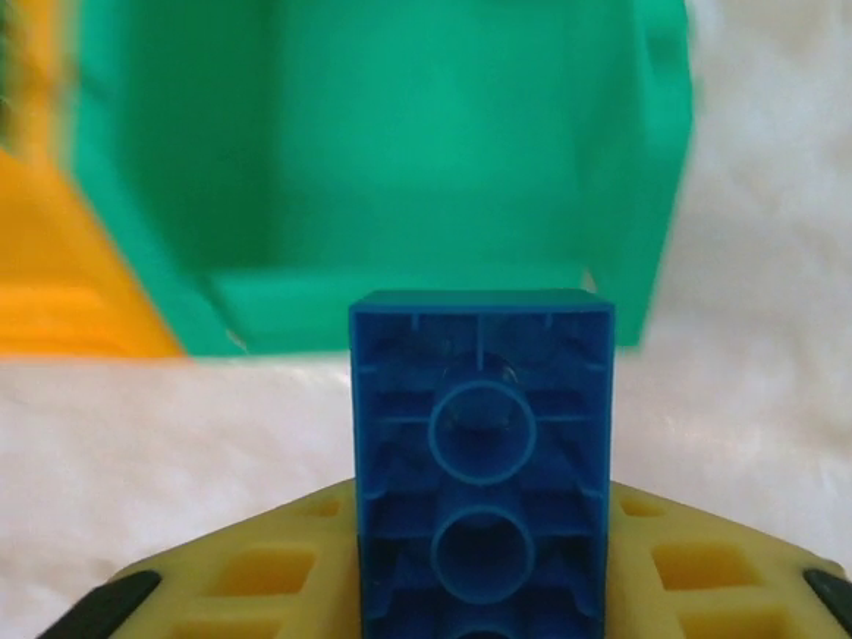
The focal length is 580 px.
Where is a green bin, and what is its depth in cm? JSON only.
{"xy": [645, 156], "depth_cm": 10.7}
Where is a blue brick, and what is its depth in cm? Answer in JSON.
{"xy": [483, 449], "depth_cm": 7.4}
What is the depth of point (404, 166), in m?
0.184
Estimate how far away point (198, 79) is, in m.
0.143
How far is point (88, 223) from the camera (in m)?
0.122
